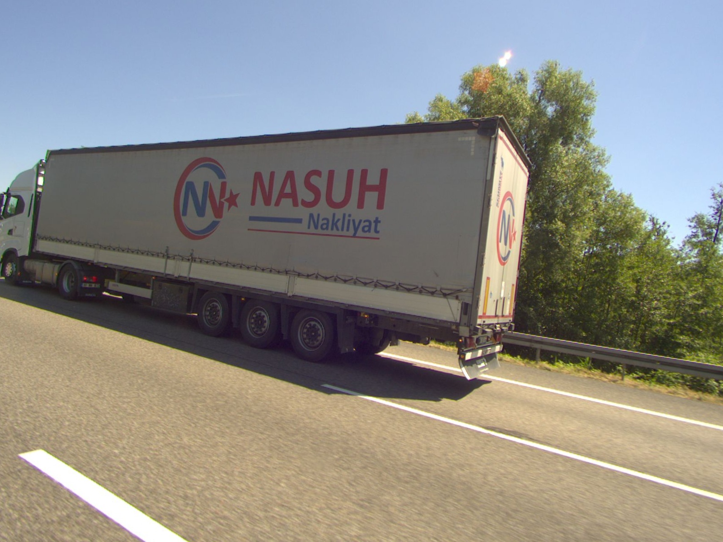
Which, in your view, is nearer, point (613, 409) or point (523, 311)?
point (523, 311)

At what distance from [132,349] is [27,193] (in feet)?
34.4

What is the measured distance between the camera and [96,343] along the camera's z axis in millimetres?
7064

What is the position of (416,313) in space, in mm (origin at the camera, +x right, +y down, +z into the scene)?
(860, 645, 6939)

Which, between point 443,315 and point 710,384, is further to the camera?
point 710,384

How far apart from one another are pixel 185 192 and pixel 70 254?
488 cm

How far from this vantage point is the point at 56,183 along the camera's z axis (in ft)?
44.2

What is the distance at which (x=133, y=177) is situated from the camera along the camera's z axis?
36.3 ft

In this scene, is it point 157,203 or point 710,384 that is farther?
point 710,384

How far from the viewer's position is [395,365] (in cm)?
881

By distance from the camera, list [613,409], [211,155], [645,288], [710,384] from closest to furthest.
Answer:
[613,409] < [211,155] < [710,384] < [645,288]

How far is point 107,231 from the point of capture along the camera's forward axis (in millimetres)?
11424

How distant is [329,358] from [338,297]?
4.78 ft

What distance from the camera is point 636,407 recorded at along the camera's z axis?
792 centimetres

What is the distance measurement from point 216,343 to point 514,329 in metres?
5.63

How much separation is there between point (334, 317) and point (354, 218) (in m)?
1.73

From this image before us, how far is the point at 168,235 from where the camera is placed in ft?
33.4

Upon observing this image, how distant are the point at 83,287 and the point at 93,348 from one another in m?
6.22

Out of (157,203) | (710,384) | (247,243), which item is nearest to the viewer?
(247,243)

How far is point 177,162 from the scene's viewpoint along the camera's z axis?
10303 millimetres

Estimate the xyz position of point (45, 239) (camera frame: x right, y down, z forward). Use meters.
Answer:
(-9.34, -0.90, 13.06)

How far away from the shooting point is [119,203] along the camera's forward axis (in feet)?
37.1

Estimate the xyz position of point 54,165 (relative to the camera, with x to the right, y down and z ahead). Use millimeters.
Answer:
(-9101, -2993, 13161)
